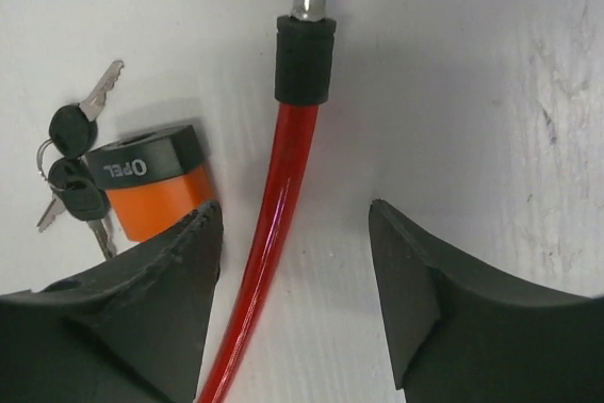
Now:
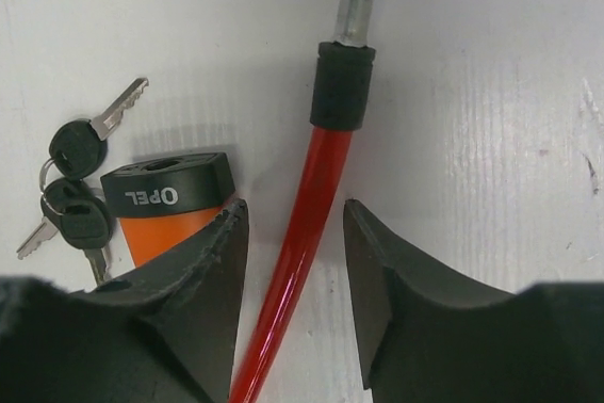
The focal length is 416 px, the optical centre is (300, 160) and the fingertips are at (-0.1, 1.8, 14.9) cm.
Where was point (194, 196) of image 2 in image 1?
[162, 166]
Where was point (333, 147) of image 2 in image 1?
[300, 121]
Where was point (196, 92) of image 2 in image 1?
[171, 69]
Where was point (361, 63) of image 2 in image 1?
[319, 37]
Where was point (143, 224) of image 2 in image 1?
[125, 194]
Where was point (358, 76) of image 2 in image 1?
[316, 50]
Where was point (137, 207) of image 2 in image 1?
[115, 179]
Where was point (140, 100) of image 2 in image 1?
[119, 82]
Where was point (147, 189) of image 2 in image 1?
[120, 162]
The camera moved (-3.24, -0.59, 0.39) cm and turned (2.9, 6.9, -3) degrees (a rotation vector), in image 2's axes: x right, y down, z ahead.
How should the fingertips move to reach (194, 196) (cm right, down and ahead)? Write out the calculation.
In image 1: (162, 166)
Lens distortion: small
Corrected for the turn = (162, 166) rotated by (-2.9, -6.9, 3) degrees = (103, 179)
Shift in x = 103 - 194 = -91 px
Pixels from centre = 103 - 300 = -197 px
Depth = (focal length · move right - pixels from centre · move ahead) / shift = (416 · (-3.24) - (-197) · 0.39) / (-91) = (-1347.84 - (-76.83)) / (-91) = -1271.01 / (-91) = 14.0 cm
Right of the camera = (x - centre x) · depth / focal length = (194 - 300) · 14.0 / 416 = -3.6 cm
Down from the camera = (y - centre y) · depth / focal length = (196 - 160) · 14.0 / 416 = 1.2 cm
Offset = (right, down, depth) - fingertips = (-3.6, 1.2, 14.0) - (-0.1, 1.8, 14.9) = (-3.5, -0.6, -0.9) cm
Would closing now pinch that exact spot? maybe
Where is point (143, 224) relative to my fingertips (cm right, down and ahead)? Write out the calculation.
In image 1: (125, 194)
Lens distortion: small
Corrected for the turn = (125, 194) rotated by (-2.9, -6.9, 3) degrees = (59, 207)
Shift in x = 59 - 143 = -84 px
Pixels from centre = 59 - 300 = -241 px
Depth = (focal length · move right - pixels from centre · move ahead) / shift = (416 · (-3.24) - (-241) · 0.39) / (-84) = (-1347.84 - (-93.99)) / (-84) = -1253.85 / (-84) = 14.9 cm
Right of the camera = (x - centre x) · depth / focal length = (143 - 300) · 14.9 / 416 = -5.6 cm
Down from the camera = (y - centre y) · depth / focal length = (224 - 160) · 14.9 / 416 = 2.3 cm
Offset = (right, down, depth) - fingertips = (-5.6, 2.3, 14.9) - (-0.1, 1.8, 14.9) = (-5.5, 0.5, 0.0) cm
Would closing now pinch that exact spot? no
